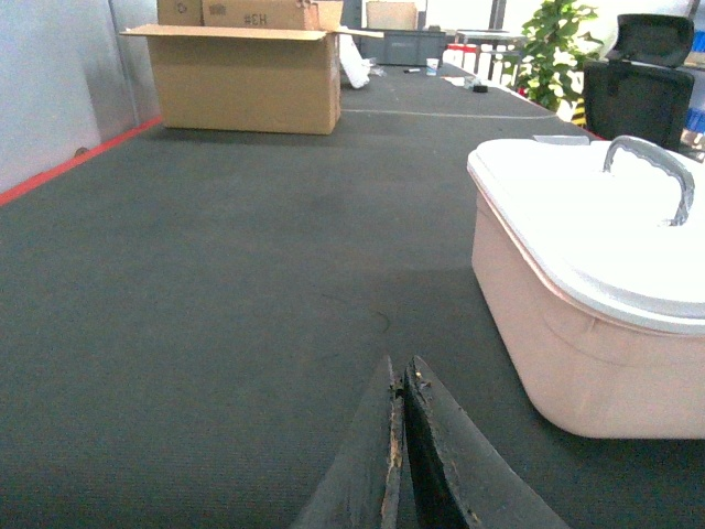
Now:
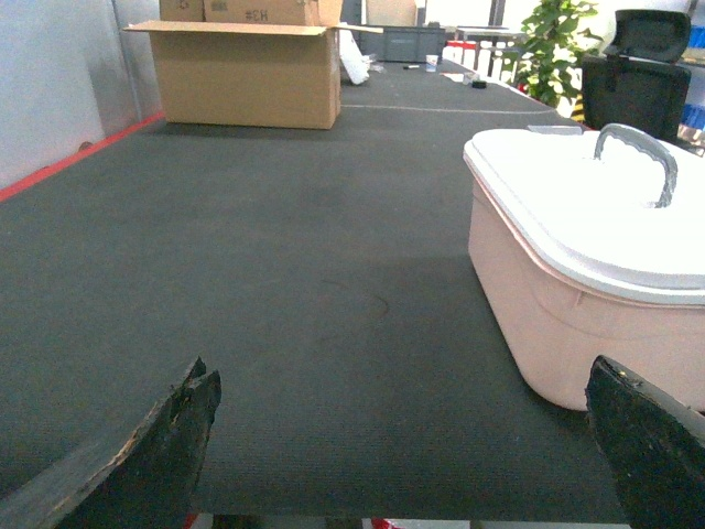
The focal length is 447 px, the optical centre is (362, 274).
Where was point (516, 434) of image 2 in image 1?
[523, 462]
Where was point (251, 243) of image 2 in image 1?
[248, 254]
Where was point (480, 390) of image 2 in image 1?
[486, 414]
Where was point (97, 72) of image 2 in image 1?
[94, 76]
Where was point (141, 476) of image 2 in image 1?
on the gripper
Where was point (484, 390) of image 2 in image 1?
[489, 414]
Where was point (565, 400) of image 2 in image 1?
[575, 426]
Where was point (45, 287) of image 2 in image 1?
[35, 301]
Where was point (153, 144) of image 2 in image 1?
[150, 150]
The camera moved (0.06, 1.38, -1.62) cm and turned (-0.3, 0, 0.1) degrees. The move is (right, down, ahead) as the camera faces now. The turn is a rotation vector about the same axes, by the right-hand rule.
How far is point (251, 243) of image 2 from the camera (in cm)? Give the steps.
Same point in image 1: (248, 254)
Lens distortion: small
With the camera's turn undone = (248, 254) rotated by (0.3, 0, -0.1) degrees = (248, 252)
Disparity in y = 252 - 243 = 9 px, too small to triangulate
Depth ~ 62.3 cm
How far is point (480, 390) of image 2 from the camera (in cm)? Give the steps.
Same point in image 1: (486, 414)
Lens distortion: small
With the camera's turn undone = (486, 414) rotated by (0.3, 0, -0.1) degrees = (486, 411)
Disparity in y = 411 - 390 = 21 px
Pixels from centre = 411 - 274 = 137 px
Depth = (focal length * move down - pixels from centre * move ahead) / disparity = (447 * 1.38 - 137 * (-1.62)) / 21 = (616.86 - (-221.94)) / 21 = 838.8 / 21 = 39.9 cm
